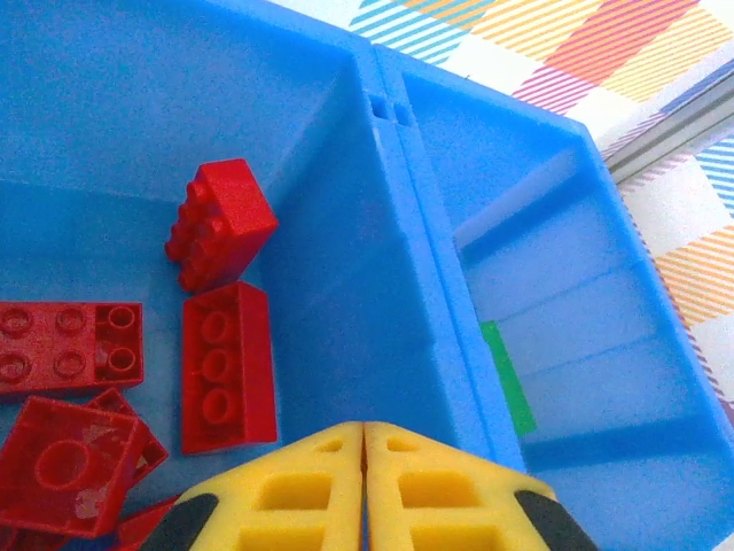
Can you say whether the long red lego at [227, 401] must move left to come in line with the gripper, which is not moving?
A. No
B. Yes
A. No
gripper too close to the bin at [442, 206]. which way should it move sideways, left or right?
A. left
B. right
A. left
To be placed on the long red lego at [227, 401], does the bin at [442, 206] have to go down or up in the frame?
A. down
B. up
A. down
